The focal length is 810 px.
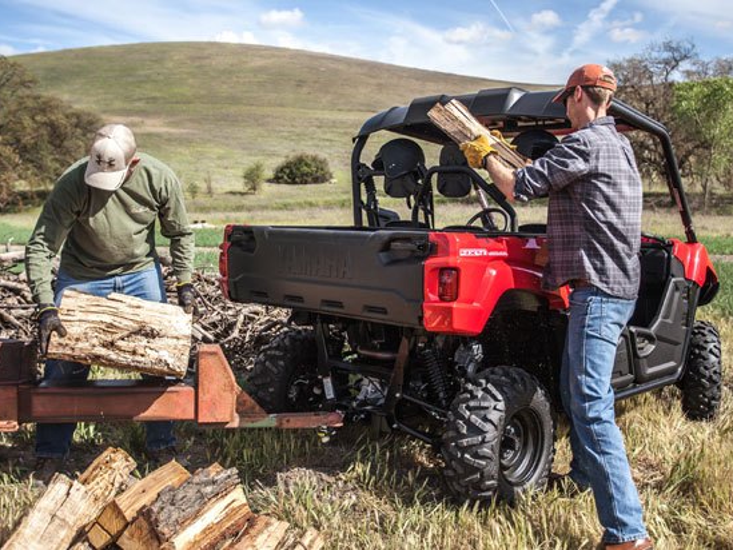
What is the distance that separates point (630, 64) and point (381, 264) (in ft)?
164

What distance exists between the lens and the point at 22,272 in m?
7.67

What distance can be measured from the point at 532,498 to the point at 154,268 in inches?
100

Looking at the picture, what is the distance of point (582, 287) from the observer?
3.68m

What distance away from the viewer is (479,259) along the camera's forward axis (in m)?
3.71

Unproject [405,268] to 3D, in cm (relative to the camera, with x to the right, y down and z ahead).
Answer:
(18, -3, 374)

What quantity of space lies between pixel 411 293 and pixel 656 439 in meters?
2.11

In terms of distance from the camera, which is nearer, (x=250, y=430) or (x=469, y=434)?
(x=469, y=434)

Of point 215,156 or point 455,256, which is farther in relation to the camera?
point 215,156

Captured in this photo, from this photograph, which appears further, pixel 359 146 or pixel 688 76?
pixel 688 76

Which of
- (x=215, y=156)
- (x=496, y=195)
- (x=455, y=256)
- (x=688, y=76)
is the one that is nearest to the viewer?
(x=455, y=256)

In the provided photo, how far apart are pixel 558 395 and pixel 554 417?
0.39 meters

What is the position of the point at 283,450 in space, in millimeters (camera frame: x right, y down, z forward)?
(-481, 1020, 4689)

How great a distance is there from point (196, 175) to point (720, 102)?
102ft

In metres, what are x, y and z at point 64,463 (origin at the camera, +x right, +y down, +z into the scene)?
(-1.73, 1.08, 4.61)

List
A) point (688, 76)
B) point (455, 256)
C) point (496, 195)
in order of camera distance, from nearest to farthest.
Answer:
point (455, 256) < point (496, 195) < point (688, 76)

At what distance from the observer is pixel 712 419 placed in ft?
18.2

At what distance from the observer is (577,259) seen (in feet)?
12.0

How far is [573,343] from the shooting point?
12.1 ft

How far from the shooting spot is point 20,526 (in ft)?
10.2

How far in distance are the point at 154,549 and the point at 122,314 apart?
1109 millimetres

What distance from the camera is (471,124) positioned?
3956mm

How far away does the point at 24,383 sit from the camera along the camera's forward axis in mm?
3762
